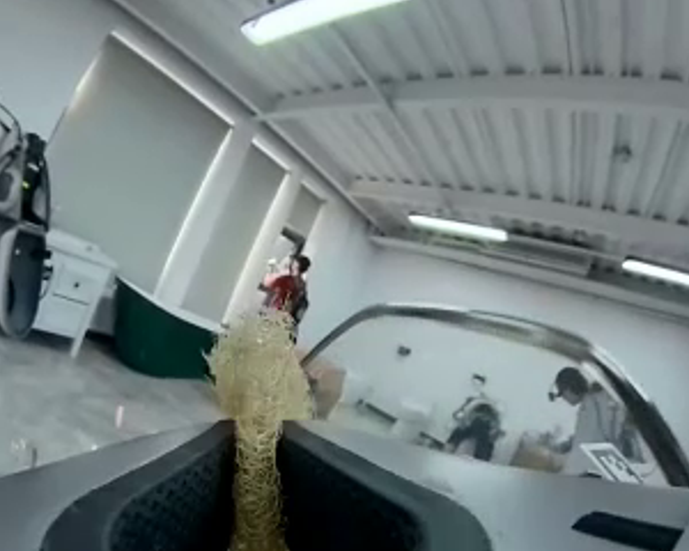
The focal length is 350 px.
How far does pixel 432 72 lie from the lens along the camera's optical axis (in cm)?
233.3

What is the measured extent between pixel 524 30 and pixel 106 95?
305.1cm

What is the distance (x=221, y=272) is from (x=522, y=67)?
3.305 m

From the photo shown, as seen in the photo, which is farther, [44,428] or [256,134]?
[256,134]

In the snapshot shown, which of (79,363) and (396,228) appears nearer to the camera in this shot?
(79,363)

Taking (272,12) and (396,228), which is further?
(396,228)

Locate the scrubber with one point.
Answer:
(258, 460)

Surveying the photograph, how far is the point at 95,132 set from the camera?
221.8cm

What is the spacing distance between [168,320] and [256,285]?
169.3 cm

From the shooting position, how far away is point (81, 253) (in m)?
1.940

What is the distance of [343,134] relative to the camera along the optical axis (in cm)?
365.1

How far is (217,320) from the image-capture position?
381.9cm

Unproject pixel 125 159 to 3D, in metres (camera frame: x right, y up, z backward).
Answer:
(-1.865, 1.019, -2.512)

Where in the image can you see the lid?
(517, 366)

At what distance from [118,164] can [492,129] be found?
3179 millimetres

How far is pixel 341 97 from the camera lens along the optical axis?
9.205 feet

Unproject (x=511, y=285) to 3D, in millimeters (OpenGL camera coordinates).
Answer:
(2126, -145, -4469)

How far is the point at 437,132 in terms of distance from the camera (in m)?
3.064

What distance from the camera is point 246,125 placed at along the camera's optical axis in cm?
341.6
